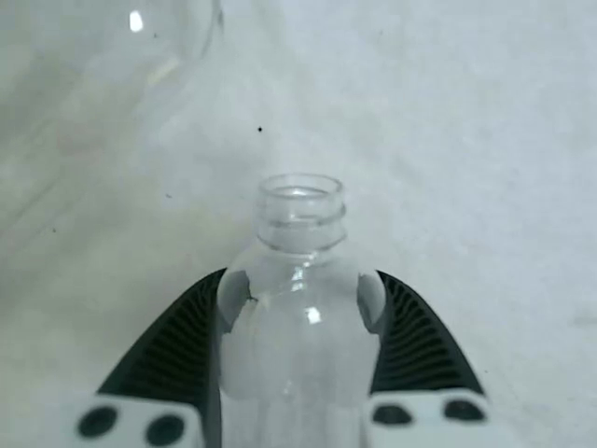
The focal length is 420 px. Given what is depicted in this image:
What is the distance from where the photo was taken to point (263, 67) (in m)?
0.115

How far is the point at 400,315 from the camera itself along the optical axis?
107mm

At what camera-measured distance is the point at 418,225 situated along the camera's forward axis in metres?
0.126

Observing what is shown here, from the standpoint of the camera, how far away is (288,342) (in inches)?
4.92

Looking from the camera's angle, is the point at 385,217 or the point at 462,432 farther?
the point at 385,217

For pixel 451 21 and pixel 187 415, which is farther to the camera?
pixel 451 21

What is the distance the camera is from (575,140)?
12.1 centimetres

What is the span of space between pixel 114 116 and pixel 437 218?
3.84 inches

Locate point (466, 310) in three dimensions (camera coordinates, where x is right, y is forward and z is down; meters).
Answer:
(0.051, 0.133, 0.027)

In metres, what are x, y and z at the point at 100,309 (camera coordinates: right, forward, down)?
(-0.064, 0.132, 0.027)

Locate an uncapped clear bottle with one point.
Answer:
(300, 210)

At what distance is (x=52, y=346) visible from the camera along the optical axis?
13.5 centimetres

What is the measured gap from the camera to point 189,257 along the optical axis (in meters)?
0.128

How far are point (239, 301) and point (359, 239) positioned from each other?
1.57 inches

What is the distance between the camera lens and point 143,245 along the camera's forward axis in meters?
0.127

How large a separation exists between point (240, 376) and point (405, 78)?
100 mm

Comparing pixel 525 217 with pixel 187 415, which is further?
pixel 525 217

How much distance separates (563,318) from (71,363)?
0.159m
